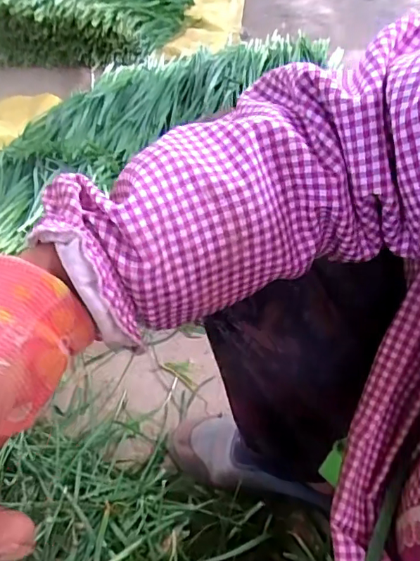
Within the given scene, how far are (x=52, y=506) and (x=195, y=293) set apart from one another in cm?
39.2

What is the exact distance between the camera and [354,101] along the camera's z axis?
0.250 meters

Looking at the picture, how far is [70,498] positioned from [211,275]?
39.1cm

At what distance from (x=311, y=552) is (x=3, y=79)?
1149 millimetres

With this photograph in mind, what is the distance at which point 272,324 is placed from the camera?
1.201 ft

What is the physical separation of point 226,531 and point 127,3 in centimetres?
111.1

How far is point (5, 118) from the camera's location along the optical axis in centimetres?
110.4

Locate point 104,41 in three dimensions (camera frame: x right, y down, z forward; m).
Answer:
(-0.251, -0.565, 1.174)

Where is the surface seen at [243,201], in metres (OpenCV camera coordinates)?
(0.017, -0.040, 0.254)

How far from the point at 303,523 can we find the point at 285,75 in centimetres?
50.7

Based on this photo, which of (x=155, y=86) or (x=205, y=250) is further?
(x=155, y=86)

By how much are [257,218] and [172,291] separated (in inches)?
2.28

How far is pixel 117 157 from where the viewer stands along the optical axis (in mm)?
797

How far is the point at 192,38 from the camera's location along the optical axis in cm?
126.6

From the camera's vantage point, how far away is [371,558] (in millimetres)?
287

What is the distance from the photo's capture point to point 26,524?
18.1cm

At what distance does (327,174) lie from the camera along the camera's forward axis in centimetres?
26.4

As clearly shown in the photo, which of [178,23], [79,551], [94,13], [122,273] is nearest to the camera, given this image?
[122,273]

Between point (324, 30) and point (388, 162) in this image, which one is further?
point (324, 30)

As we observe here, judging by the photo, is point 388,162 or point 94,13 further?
point 94,13

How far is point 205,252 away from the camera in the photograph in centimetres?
25.4

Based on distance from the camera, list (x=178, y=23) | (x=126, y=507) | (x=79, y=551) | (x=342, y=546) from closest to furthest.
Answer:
(x=342, y=546) → (x=79, y=551) → (x=126, y=507) → (x=178, y=23)

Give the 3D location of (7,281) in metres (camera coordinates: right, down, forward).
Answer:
(-0.085, 0.000, 0.205)
